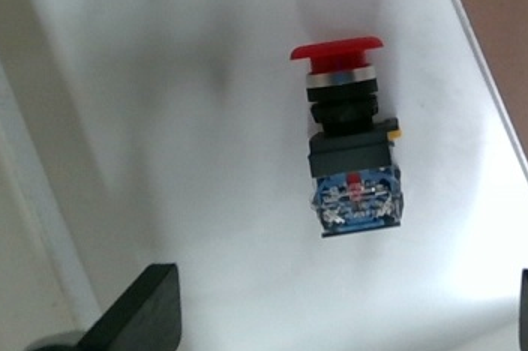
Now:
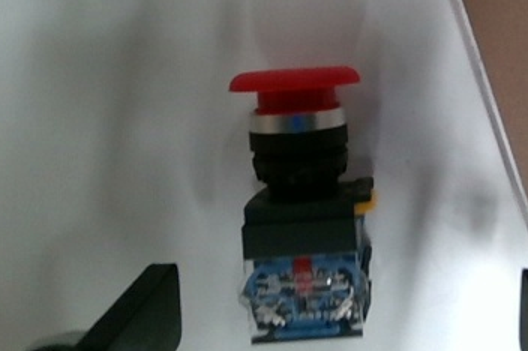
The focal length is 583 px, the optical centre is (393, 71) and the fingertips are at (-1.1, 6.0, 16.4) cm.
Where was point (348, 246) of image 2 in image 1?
[385, 163]
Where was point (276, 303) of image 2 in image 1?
[337, 207]
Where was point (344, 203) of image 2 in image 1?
[378, 134]
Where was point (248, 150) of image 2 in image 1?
[307, 101]
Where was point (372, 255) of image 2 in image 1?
[401, 175]
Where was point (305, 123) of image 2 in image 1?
[346, 78]
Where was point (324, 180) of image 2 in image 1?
[364, 118]
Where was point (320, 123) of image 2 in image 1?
[357, 77]
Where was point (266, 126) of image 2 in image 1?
[318, 82]
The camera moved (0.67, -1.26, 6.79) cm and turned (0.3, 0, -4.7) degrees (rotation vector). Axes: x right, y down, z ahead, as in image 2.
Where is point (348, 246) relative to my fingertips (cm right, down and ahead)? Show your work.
In image 1: (385, 163)
Lens distortion: small
With the camera's turn undone = (385, 163) rotated by (-0.3, 0, 4.7) degrees = (377, 165)
Disparity in y = 165 − 246 = -81 px
Pixels from centre = 165 − 71 = 94 px
Depth = (focal length × move down − pixels from centre × move ahead) ÷ disparity = (583 × (-1.26) − 94 × 6.79) ÷ (-81) = (-734.58 − 638.26) ÷ (-81) = -1372.84 ÷ (-81) = 16.9 cm
Right of the camera = (x − centre x) × depth ÷ focal length = (348 − 393) × 16.9 ÷ 583 = -1.3 cm
Down from the camera = (y − centre y) × depth ÷ focal length = (246 − 71) × 16.9 ÷ 583 = 5.1 cm
From the fingertips = (right, down, depth) − fingertips = (-1.3, 5.1, 16.9) − (-1.1, 6.0, 16.4) = (-0.2, -0.9, 0.5) cm
Between the fingers? maybe
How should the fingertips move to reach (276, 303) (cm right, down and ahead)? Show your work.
In image 1: (337, 207)
Lens distortion: small
With the camera's turn undone = (337, 207) rotated by (-0.3, 0, 4.7) degrees = (326, 205)
Disparity in y = 205 − 303 = -98 px
Pixels from centre = 205 − 71 = 134 px
Depth = (focal length × move down − pixels from centre × move ahead) ÷ disparity = (583 × (-1.26) − 134 × 6.79) ÷ (-98) = (-734.58 − 909.86) ÷ (-98) = -1644.44 ÷ (-98) = 16.8 cm
Right of the camera = (x − centre x) × depth ÷ focal length = (276 − 393) × 16.8 ÷ 583 = -3.4 cm
Down from the camera = (y − centre y) × depth ÷ focal length = (303 − 71) × 16.8 ÷ 583 = 6.7 cm
From the fingertips = (right, down, depth) − fingertips = (-3.4, 6.7, 16.8) − (-1.1, 6.0, 16.4) = (-2.3, 0.7, 0.4) cm
Between the fingers? maybe
